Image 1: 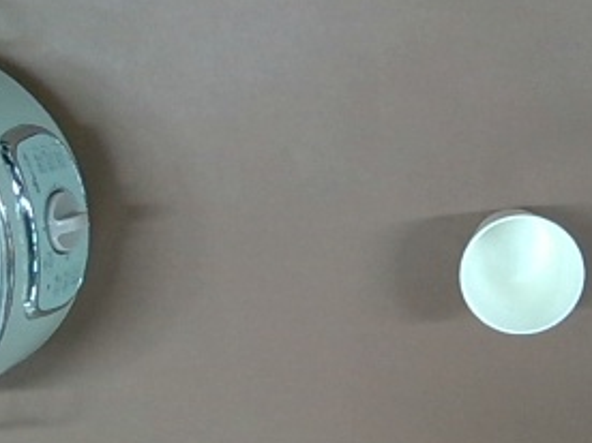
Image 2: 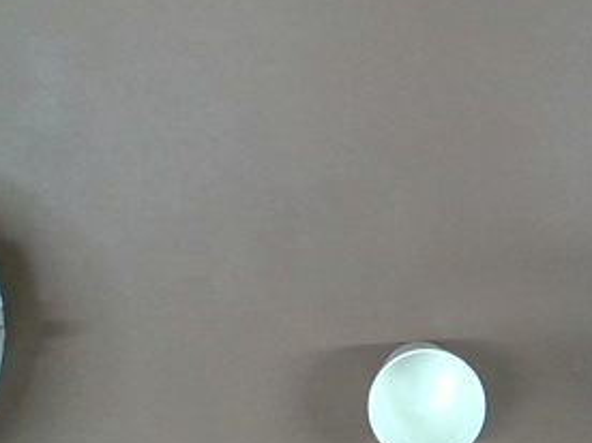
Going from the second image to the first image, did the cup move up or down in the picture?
up
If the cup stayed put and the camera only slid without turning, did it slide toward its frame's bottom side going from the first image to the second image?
no
